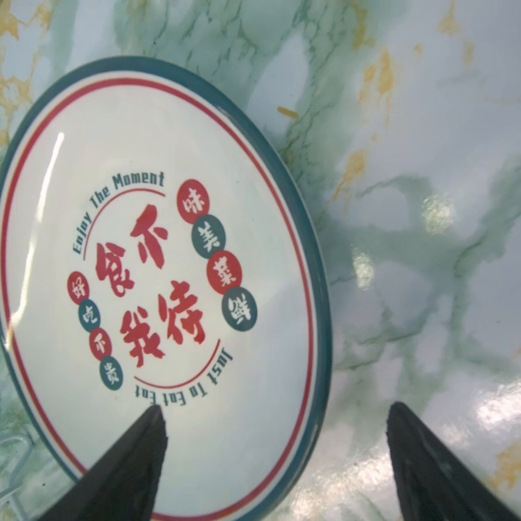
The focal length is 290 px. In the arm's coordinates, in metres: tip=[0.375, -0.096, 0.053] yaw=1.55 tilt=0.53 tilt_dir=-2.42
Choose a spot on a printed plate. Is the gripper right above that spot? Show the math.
Printed plate: at (159, 270)
Going straight down, the gripper lands at: (288, 392)
Gap right in the picture ≈ -0.071 m
Gap up in the picture ≈ 0.039 m
Picture right, in the arm's axes = (cos(yaw), sin(yaw)) = (cos(1.55), sin(1.55)) = (0.021, 1.000)
Picture up, in the arm's axes = (-sin(yaw), cos(yaw)) = (-1.000, 0.021)
Move = gap right * picture right + gap up * picture up = -0.071 * (0.021, 1.000) + 0.039 * (-1.000, 0.021) = (-0.040, -0.070) m
Goal = tip + move = (0.375, -0.096) + (-0.040, -0.070) = (0.335, -0.166) m
Length of the move = sqrt((-0.040)^2 + (-0.070)^2) = 0.081 m
Lined up (within 0.02 m)? 0.081 >= 0.02, so no
